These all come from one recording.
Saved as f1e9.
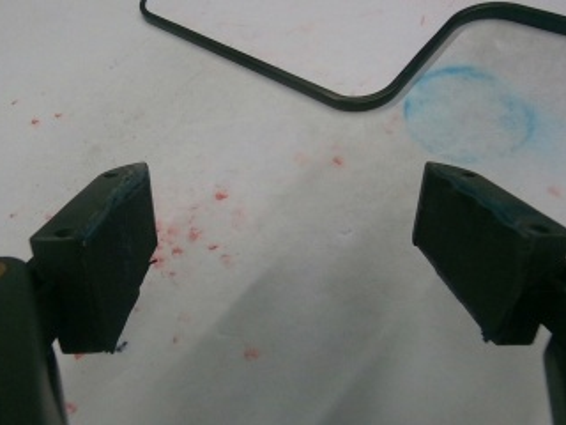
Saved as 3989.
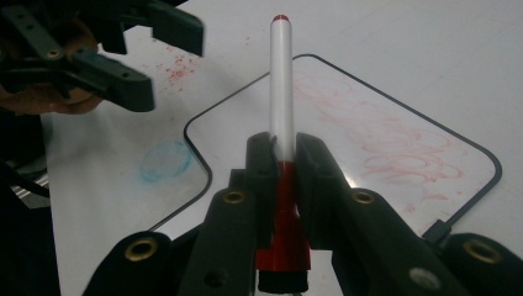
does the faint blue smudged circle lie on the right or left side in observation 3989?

Left.

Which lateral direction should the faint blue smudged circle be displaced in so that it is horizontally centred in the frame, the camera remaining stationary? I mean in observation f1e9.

Left.

